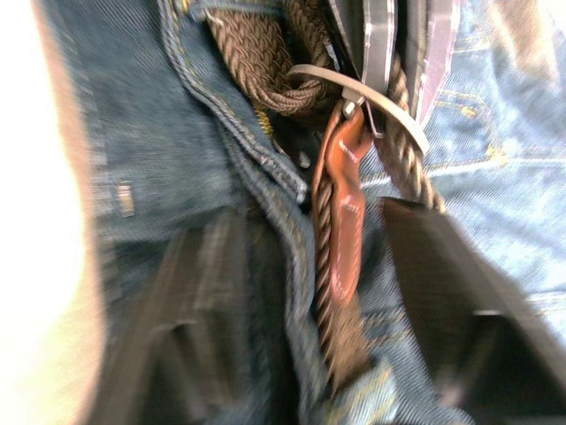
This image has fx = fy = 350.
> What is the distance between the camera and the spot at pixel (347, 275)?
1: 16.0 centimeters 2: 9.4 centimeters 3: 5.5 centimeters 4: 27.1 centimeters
2
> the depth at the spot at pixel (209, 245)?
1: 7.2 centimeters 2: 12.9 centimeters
1
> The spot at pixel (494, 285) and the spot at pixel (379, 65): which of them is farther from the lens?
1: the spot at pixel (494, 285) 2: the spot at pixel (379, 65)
2
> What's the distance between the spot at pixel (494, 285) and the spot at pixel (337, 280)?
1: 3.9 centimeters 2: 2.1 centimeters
1
